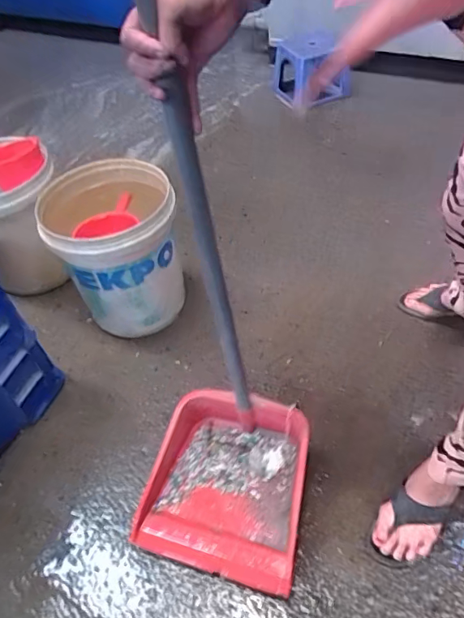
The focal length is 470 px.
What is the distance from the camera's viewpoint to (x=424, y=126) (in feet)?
5.496

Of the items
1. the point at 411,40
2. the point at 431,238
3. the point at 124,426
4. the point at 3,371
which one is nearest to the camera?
the point at 3,371

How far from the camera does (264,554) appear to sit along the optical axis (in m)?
0.804

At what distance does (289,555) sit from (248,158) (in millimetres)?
1567

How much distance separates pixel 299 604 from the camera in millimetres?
797

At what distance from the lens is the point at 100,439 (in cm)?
103.0

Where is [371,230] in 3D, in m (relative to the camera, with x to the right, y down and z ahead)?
(0.428, -0.240, 1.429)

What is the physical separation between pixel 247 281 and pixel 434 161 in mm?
810

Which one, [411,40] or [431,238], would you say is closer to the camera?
[431,238]

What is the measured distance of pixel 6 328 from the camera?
3.029ft

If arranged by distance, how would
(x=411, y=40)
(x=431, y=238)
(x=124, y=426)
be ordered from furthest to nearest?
(x=411, y=40)
(x=431, y=238)
(x=124, y=426)

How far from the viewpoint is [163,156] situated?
6.129 ft

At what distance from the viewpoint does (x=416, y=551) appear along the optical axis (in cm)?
81.7

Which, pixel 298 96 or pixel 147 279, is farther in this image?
pixel 298 96

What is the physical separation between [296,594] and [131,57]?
842 mm

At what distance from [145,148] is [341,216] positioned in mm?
888

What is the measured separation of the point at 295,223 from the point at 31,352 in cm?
86.7

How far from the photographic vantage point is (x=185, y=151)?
501 mm

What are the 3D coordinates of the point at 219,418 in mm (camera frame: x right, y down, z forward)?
(-27, 233, 996)

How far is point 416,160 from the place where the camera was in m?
1.606

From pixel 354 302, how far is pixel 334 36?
1.238 meters

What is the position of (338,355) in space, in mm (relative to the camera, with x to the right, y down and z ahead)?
(259, 113, 1133)
